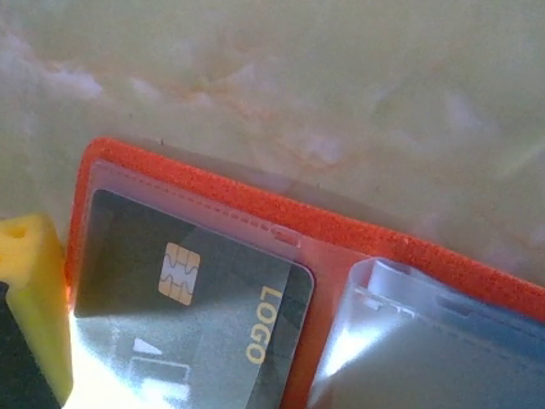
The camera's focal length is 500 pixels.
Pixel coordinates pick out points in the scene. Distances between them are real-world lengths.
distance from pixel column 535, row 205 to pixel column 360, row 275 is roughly 0.029 meters
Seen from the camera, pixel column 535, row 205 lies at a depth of 0.076 meters.
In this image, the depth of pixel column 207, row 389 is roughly 0.102 meters.
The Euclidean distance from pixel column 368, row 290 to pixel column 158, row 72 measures 0.062 meters.
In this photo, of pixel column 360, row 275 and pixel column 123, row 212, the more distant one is pixel column 123, row 212.
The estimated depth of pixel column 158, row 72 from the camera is 0.106 meters.
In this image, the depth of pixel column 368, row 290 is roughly 0.085 meters.
